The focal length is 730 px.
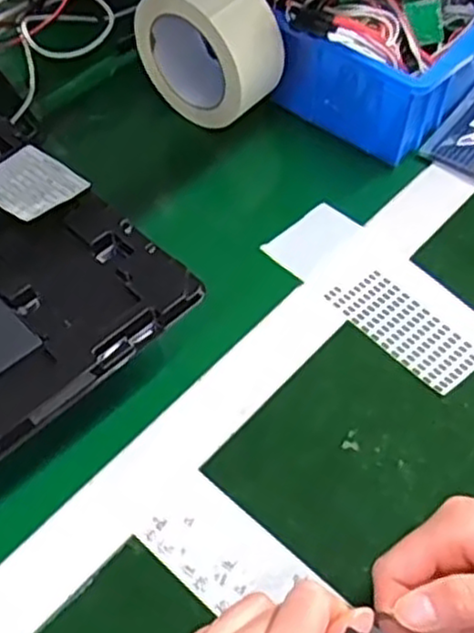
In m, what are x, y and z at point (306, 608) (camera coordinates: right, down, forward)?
(0.029, 0.124, 0.314)

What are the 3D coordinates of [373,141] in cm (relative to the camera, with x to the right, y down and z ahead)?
(10.4, -13.4, 56.1)

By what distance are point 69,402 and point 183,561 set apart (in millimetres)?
107

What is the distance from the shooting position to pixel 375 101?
530 mm

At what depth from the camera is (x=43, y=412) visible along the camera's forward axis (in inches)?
14.55

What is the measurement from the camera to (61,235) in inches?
17.27

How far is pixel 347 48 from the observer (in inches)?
19.86

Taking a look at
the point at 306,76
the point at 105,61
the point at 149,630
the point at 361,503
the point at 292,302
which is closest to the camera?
the point at 149,630

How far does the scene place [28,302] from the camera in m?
0.410

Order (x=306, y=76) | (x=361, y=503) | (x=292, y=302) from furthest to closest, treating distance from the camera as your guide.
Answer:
1. (x=306, y=76)
2. (x=292, y=302)
3. (x=361, y=503)

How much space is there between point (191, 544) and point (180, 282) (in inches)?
5.71

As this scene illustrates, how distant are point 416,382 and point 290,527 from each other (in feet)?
0.396

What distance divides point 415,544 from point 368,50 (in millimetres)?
329

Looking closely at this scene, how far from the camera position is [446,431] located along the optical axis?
43.7 cm

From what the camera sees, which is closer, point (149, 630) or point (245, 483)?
point (149, 630)

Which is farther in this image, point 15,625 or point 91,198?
point 91,198

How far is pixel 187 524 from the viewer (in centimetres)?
40.5

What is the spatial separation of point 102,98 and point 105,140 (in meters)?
0.040

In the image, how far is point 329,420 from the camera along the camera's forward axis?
439 millimetres

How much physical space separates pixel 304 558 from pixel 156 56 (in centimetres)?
39.2

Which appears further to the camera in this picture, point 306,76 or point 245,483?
point 306,76

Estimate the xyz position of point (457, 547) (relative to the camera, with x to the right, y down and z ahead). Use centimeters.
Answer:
(9.7, 10.3, 33.1)

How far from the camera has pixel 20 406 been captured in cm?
36.9
